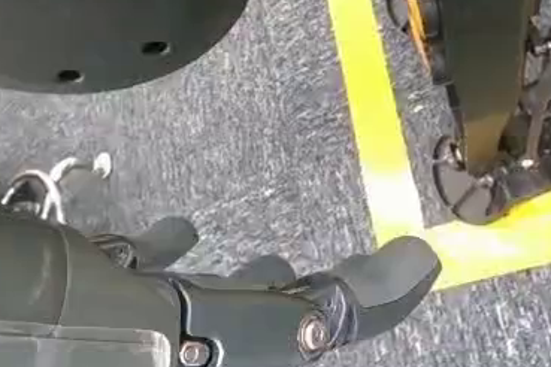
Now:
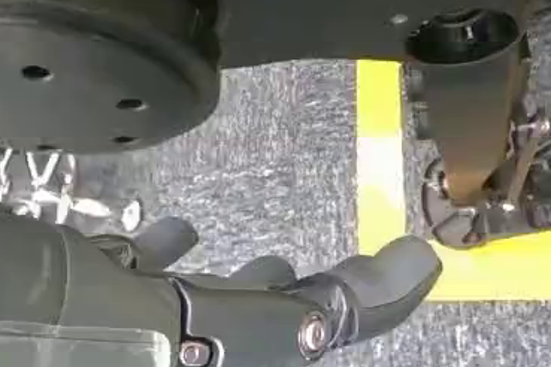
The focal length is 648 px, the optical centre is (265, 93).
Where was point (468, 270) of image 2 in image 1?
[493, 244]
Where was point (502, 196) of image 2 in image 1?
[519, 154]
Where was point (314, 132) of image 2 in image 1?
[310, 141]
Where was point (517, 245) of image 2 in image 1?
[541, 205]
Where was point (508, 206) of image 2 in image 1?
[528, 162]
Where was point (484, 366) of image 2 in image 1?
[533, 339]
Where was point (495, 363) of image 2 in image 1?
[543, 333]
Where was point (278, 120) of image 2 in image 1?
[271, 138]
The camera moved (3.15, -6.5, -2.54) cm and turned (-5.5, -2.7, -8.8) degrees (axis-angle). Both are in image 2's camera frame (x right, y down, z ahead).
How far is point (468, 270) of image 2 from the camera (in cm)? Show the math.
Same point in image 1: (493, 244)
Lens distortion: small
Corrected for the turn = (493, 244) rotated by (5.5, 2.7, 8.8) degrees = (502, 217)
Parallax in y = 217 - 270 = -53 px
Pixels from centre = 217 - 93 = 124 px
Depth = (focal length × move down - pixels from centre × move ahead) / parallax = (648 × (-6.5) - 124 × (-2.54)) / (-53) = (-4212 - (-314.96)) / (-53) = -3897.04 / (-53) = 73.5 cm
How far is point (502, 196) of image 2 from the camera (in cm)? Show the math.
Same point in image 1: (519, 154)
Lens distortion: small
Corrected for the turn = (519, 154) rotated by (5.5, 2.7, 8.8) degrees = (545, 133)
Parallax in y = 133 - 196 = -63 px
Pixels from centre = 133 - 93 = 40 px
Depth = (focal length × move down - pixels from centre × move ahead) / parallax = (648 × (-6.5) - 40 × (-2.54)) / (-63) = (-4212 - (-101.6)) / (-63) = -4110.4 / (-63) = 65.2 cm
